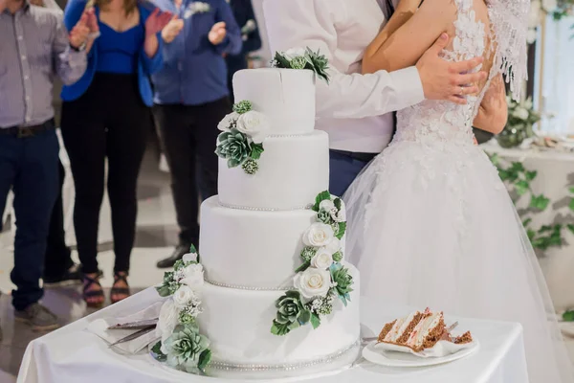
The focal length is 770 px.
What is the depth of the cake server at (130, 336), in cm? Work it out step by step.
Opposite edges: (112, 346), (154, 324)
Real span parallel to the image plane ~ 10.0 cm
Span in the image = sqrt((154 - 112)**2 + (346 - 324)**2) = 47 px
Distance = focal length * real span / span in the image = 770 * 10.0 / 47 = 163.8 cm
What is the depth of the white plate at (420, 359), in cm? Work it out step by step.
Opposite edges: (361, 352), (472, 352)
Real span parallel to the image plane ~ 21.6 cm
Span in the image = 472 - 361 = 111 px
Distance = focal length * real span / span in the image = 770 * 21.6 / 111 = 149.8 cm
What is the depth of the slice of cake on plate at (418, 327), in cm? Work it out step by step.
Opposite edges: (377, 341), (472, 338)
Real span parallel to the image plane ~ 19.1 cm
Span in the image = sqrt((472 - 377)**2 + (341 - 338)**2) = 95 px
Distance = focal length * real span / span in the image = 770 * 19.1 / 95 = 154.8 cm
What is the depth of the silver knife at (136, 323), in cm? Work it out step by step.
Opposite edges: (108, 328), (157, 321)
Real span parallel to the image plane ~ 10.9 cm
Span in the image = sqrt((157 - 108)**2 + (328 - 321)**2) = 49 px
Distance = focal length * real span / span in the image = 770 * 10.9 / 49 = 171.3 cm
